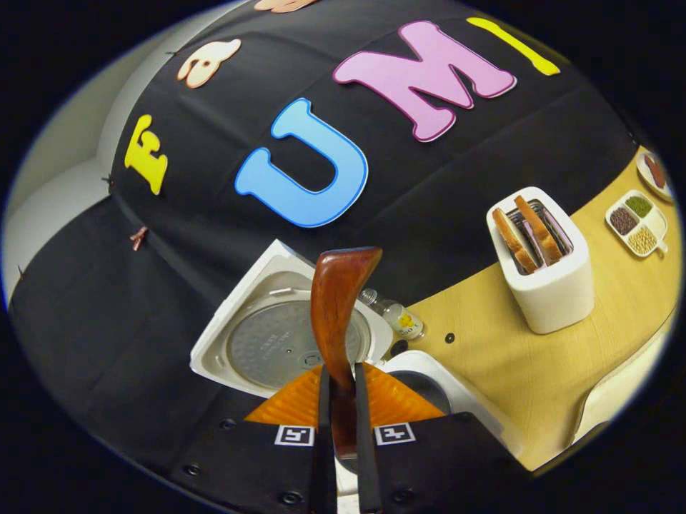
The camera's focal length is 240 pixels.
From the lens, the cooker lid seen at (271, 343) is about 28 cm away.
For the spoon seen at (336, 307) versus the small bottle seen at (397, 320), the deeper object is the small bottle.
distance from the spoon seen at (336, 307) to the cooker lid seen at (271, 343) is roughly 23 cm
